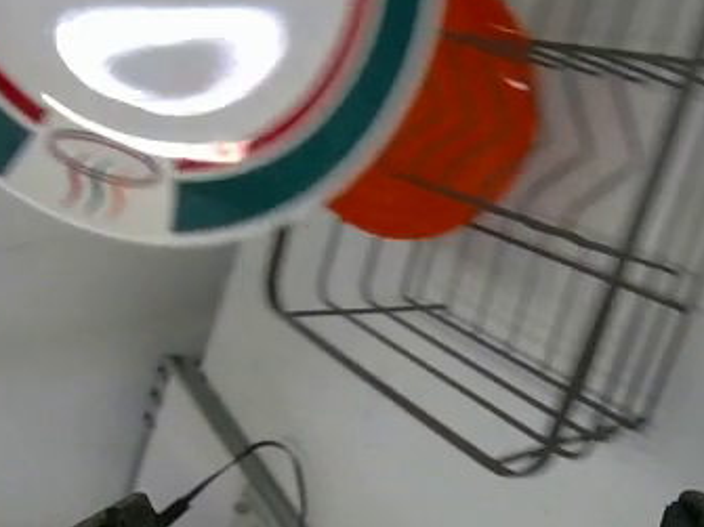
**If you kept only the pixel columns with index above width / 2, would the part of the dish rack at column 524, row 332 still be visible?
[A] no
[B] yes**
[B]

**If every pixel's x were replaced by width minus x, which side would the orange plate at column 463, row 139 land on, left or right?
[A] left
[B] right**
[A]

